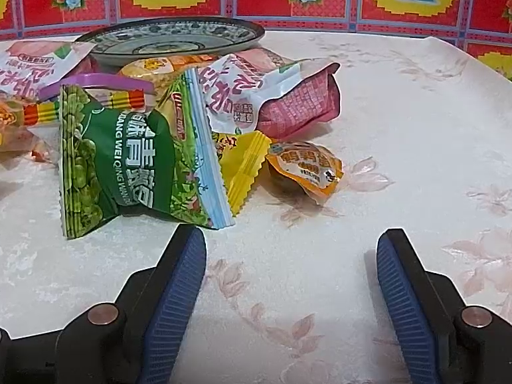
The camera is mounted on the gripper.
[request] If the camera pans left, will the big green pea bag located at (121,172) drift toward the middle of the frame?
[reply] yes
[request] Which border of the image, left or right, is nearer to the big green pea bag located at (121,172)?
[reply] left
